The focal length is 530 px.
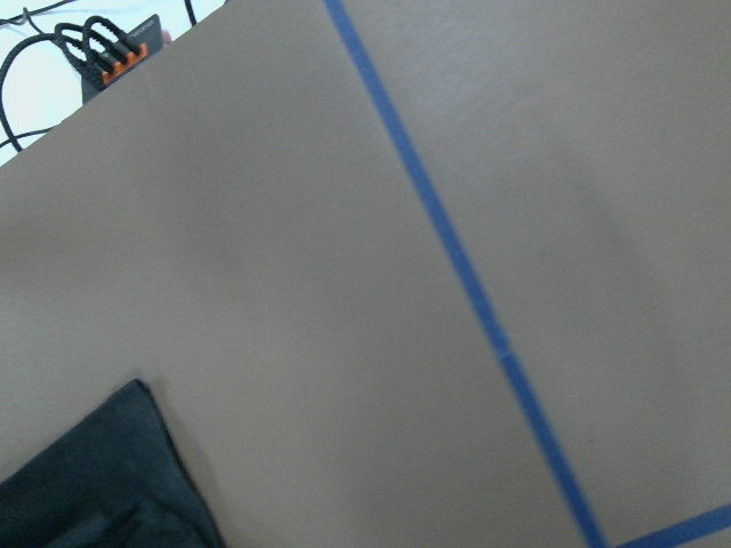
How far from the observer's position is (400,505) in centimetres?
30.3

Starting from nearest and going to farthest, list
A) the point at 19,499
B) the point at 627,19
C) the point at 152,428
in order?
the point at 627,19
the point at 152,428
the point at 19,499

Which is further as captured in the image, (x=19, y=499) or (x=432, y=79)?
(x=19, y=499)

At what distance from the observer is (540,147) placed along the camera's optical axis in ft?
0.972

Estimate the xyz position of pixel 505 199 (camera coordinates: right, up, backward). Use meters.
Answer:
(0.079, 0.041, -0.300)

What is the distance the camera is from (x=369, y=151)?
1.060 ft

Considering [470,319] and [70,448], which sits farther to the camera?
[70,448]

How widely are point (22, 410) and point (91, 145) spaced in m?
0.196

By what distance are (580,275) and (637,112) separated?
9.3 centimetres

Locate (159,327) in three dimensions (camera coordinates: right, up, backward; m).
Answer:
(-0.139, -0.037, -0.353)

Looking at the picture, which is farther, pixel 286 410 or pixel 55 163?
pixel 55 163

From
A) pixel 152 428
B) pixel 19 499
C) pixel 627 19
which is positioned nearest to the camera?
pixel 627 19

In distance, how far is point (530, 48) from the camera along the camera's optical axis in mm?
301

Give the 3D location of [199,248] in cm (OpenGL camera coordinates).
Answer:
(-11.1, 1.6, -34.9)

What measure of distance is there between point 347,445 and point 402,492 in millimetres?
41

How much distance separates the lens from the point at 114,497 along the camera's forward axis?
13.44 inches

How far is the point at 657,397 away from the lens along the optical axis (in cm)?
27.2

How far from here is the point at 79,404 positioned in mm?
364

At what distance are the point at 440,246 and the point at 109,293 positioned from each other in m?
0.230

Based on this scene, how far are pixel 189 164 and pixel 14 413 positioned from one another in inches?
8.68

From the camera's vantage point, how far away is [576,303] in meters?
0.286

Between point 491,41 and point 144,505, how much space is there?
0.354 m

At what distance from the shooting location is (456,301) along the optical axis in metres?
0.303
